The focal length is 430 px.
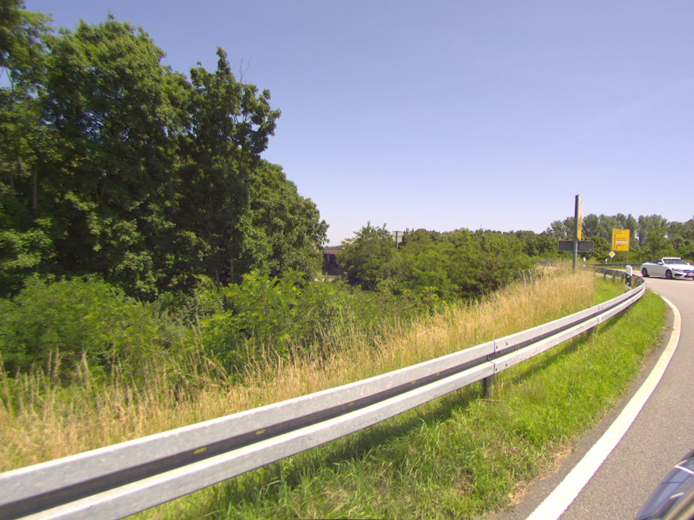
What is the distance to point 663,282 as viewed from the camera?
24.5m

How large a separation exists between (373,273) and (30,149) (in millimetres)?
42211

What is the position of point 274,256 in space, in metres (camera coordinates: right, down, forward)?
(-5.19, -0.23, 30.79)

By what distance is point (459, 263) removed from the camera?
77.9ft

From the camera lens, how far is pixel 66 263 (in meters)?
25.4

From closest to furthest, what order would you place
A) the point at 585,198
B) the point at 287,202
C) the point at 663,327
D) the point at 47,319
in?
the point at 663,327 → the point at 47,319 → the point at 585,198 → the point at 287,202

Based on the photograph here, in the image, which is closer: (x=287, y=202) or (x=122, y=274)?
(x=122, y=274)

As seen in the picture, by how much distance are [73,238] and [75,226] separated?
1.52 meters

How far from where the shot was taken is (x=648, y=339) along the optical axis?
7099 millimetres

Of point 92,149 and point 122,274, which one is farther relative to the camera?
point 122,274

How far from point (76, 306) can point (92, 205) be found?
10.4 metres

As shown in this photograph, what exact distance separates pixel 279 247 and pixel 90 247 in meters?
11.8

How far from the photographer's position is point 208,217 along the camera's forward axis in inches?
1140

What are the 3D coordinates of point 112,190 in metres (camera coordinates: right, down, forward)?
(-13.19, -3.75, 24.04)

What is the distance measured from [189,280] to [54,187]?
34.5ft

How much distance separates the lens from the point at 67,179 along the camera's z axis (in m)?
24.5

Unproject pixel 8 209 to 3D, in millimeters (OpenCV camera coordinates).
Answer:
(-17396, -2501, 22008)

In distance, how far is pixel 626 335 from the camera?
7482mm

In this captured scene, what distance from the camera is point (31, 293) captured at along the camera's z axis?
1644cm

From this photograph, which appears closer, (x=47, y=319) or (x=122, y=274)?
(x=47, y=319)

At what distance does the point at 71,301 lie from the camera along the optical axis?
2024 centimetres

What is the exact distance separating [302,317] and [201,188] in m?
22.2

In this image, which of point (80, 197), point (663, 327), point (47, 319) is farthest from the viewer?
point (80, 197)
